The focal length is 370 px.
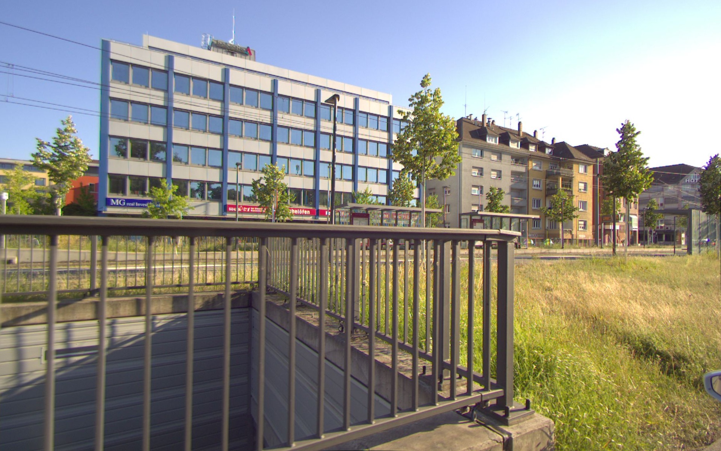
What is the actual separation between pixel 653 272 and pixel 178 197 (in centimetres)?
3244

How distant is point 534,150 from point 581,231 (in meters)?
16.7

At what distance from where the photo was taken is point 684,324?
218 inches

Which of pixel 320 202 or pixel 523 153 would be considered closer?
pixel 320 202

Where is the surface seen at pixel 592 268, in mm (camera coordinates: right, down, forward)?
(8084, 1352, 13069)

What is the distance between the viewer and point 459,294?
23.9 ft

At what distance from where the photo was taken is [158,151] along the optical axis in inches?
1583

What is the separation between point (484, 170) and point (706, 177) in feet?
125

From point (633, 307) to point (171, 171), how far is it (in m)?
38.0

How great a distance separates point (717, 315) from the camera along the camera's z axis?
636 cm

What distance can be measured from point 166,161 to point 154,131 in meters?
2.80

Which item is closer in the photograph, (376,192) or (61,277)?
(61,277)

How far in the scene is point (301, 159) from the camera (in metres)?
42.6

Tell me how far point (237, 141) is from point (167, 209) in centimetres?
1081

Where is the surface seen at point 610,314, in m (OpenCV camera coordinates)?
(4.02, 1.35, 6.03)

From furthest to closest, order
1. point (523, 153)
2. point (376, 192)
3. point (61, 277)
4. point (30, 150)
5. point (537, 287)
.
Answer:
point (523, 153)
point (376, 192)
point (30, 150)
point (537, 287)
point (61, 277)

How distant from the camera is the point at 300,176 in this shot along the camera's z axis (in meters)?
42.4

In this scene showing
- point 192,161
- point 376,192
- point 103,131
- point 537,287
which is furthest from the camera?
point 376,192

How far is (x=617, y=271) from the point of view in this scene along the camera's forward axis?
12.3m

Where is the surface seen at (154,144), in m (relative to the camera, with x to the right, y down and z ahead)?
(-21.03, -8.16, 37.32)

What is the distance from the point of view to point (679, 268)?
13.7 m

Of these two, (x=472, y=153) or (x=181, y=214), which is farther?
(x=472, y=153)

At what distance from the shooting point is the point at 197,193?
42175 mm
